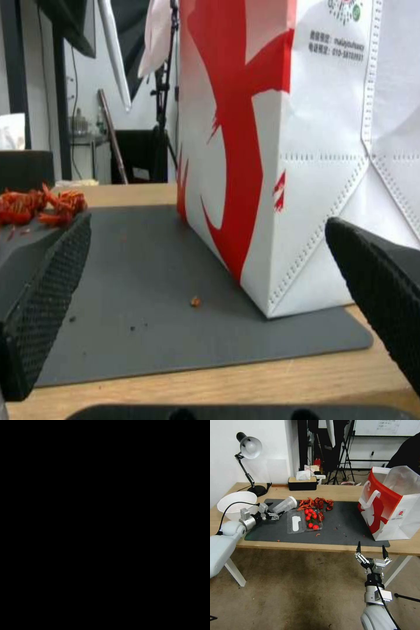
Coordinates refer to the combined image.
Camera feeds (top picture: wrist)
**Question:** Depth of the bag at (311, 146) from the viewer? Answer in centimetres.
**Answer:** Around 20.7 centimetres.

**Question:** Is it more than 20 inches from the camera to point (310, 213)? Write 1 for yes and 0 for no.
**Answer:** 0

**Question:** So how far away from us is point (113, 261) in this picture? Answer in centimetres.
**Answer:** Around 31.8 centimetres.

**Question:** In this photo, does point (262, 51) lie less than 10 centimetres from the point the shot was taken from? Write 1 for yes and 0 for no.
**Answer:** 0

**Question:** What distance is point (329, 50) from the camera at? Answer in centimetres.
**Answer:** Around 20.4 centimetres.

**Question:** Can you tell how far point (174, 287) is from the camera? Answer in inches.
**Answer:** Around 10.4 inches.

